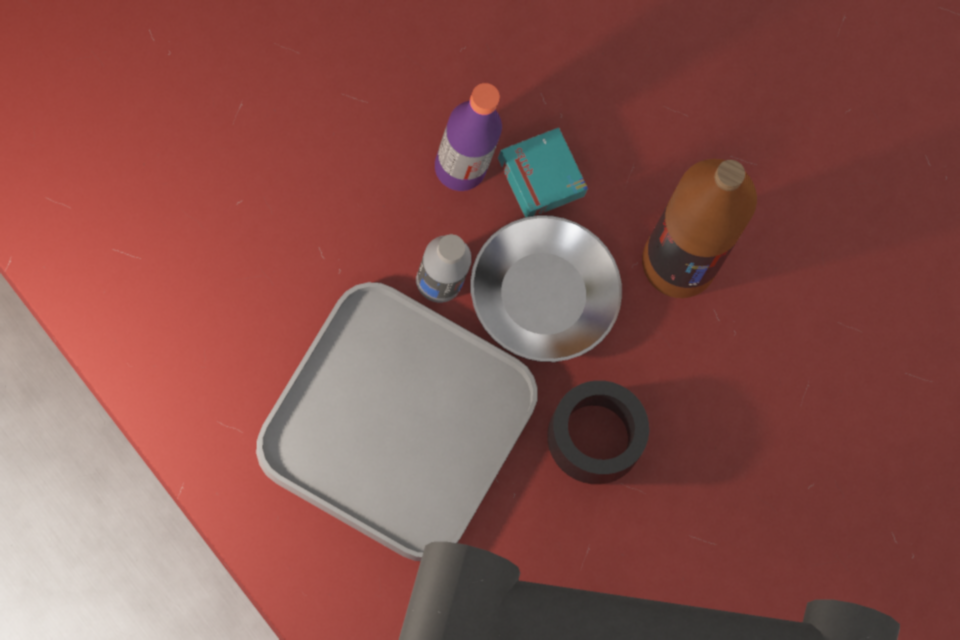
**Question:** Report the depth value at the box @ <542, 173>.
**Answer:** 4.05 m

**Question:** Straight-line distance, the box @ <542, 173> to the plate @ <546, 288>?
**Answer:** 0.13 m

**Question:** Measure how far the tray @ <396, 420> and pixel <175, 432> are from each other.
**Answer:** 0.25 m

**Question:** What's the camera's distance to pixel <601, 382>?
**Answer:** 3.96 m

